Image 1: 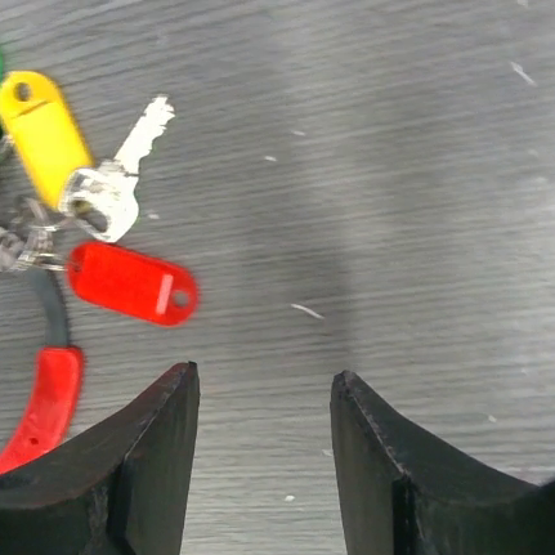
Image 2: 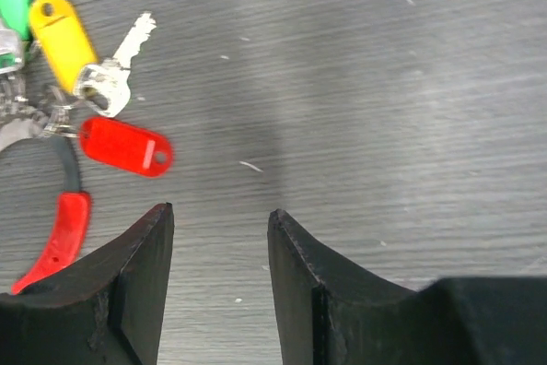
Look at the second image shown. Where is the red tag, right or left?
Left
